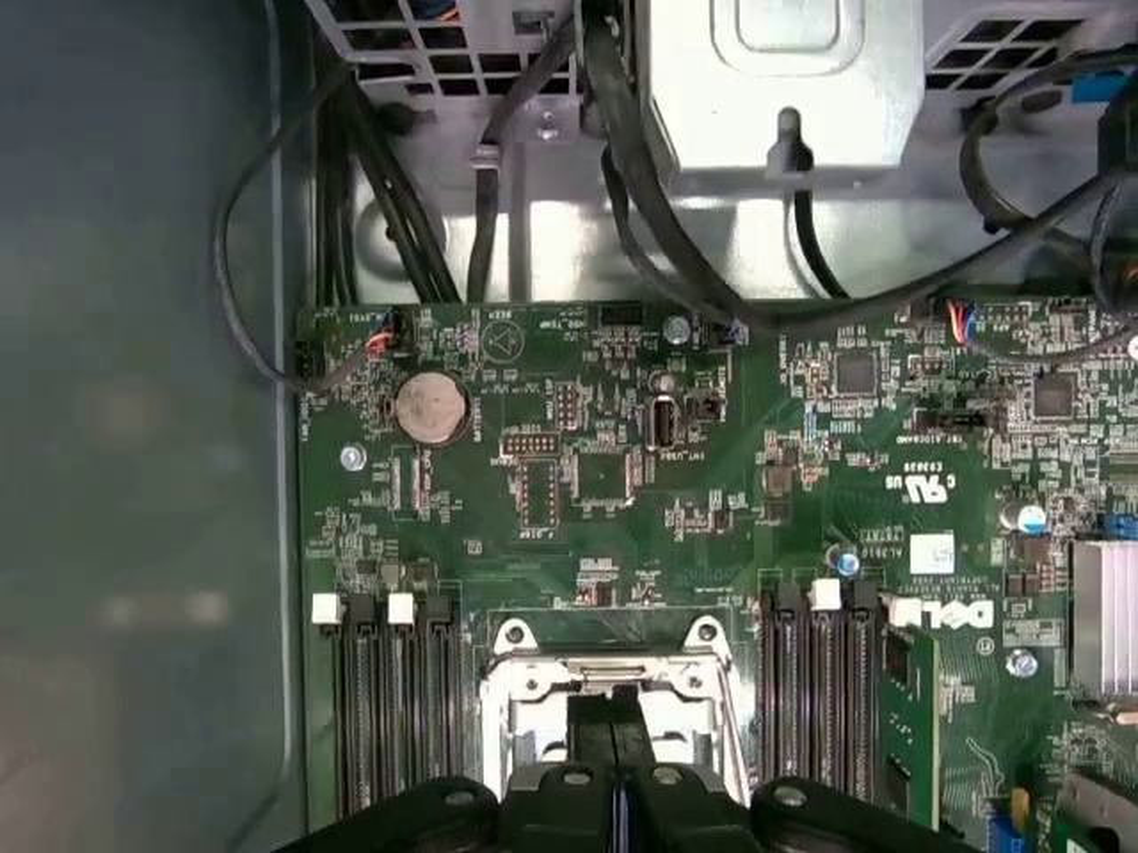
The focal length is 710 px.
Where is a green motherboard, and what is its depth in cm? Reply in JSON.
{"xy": [610, 475], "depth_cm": 20.5}
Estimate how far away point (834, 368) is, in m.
0.205
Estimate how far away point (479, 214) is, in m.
0.219
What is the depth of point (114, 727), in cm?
12.5
